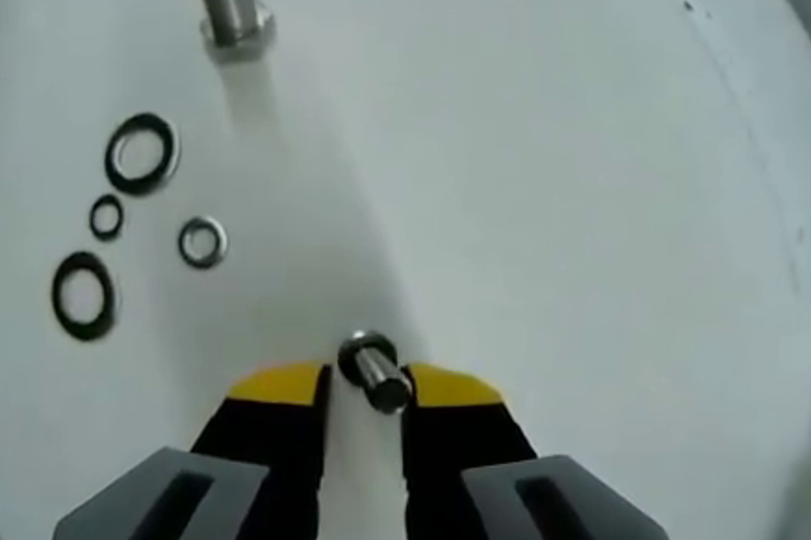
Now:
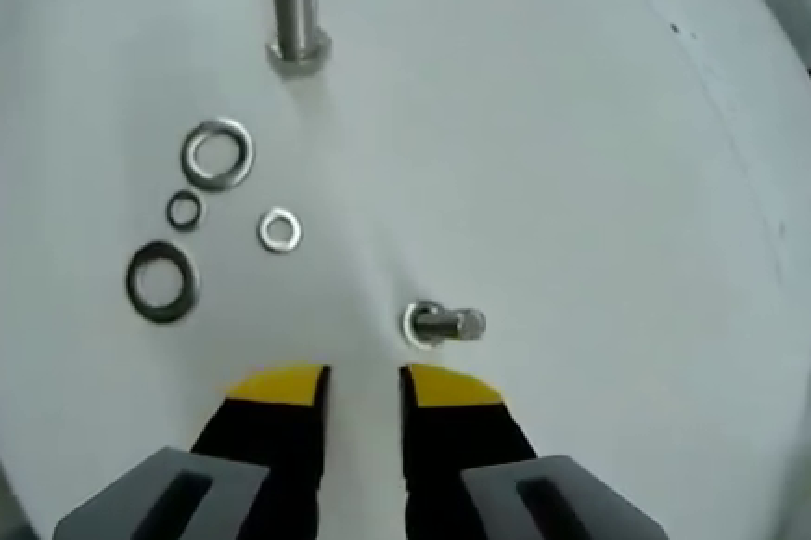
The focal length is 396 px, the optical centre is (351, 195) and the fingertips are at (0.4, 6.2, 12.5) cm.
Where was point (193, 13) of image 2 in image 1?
out of view
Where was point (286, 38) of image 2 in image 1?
[218, 16]
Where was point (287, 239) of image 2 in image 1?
[210, 250]
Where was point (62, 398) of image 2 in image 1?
[4, 410]
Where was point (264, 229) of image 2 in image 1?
[186, 239]
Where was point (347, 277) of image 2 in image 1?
[279, 290]
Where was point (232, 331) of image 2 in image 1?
[154, 350]
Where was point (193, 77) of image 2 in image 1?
[136, 68]
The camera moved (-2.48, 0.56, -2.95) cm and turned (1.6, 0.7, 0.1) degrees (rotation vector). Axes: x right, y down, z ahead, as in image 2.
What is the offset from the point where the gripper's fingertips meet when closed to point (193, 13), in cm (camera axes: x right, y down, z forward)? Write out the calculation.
Same point in image 1: out of view, so can't triangulate
Depth ≈ 19.8 cm
Right of the camera ≈ -9.1 cm
Down from the camera ≈ -10.5 cm
Offset = (right, down, depth) − fingertips = (-9.1, -10.5, 19.8) − (0.4, 6.2, 12.5) = (-9.5, -16.7, 7.3) cm
Would closing now pinch that exact spot? no
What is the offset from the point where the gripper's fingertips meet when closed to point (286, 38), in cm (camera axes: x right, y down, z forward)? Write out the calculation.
Same point in image 1: (218, 16)
Lens distortion: too large to triangulate
Depth ≈ 16.8 cm
Right of the camera ≈ -2.9 cm
Down from the camera ≈ -7.1 cm
Offset = (right, down, depth) − fingertips = (-2.9, -7.1, 16.8) − (0.4, 6.2, 12.5) = (-3.3, -13.3, 4.3) cm
Would closing now pinch that exact spot? no
